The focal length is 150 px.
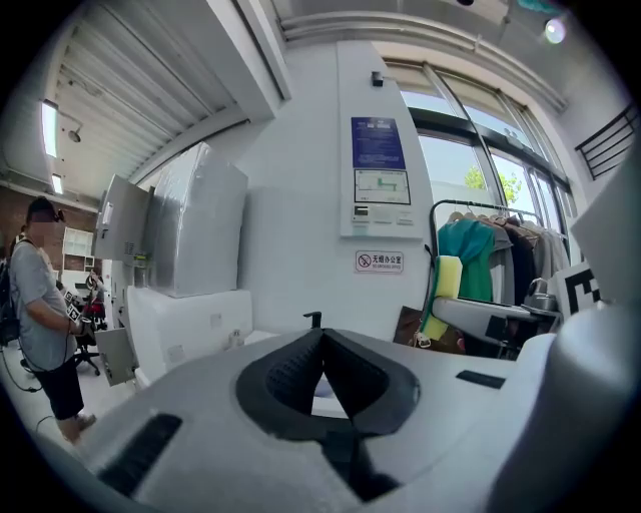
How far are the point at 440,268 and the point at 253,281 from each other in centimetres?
87.5

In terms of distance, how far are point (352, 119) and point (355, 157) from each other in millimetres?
368

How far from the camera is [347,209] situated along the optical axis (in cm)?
75.3

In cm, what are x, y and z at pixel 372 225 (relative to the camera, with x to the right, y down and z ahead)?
(25.4, -14.8, 71.9)

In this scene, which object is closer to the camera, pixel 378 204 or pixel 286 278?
pixel 378 204

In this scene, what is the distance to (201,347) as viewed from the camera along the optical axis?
44.2 centimetres

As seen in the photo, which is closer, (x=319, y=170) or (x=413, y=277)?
(x=413, y=277)

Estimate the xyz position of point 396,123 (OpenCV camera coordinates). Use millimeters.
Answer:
(506, -888, 759)

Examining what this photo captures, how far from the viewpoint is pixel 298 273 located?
800 mm

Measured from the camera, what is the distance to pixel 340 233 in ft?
2.45

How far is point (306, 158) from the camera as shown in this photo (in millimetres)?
873

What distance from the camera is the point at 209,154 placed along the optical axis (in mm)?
526

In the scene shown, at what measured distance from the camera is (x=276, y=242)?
84.0cm

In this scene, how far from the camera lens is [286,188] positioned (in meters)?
0.87

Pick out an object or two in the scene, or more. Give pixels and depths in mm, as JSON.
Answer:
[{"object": "tap", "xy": [315, 321], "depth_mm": 646}, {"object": "scrubber", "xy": [445, 287], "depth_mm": 128}]

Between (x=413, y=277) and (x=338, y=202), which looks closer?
(x=413, y=277)

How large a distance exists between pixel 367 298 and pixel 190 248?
2.704 feet

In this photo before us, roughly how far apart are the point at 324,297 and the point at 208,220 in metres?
0.66
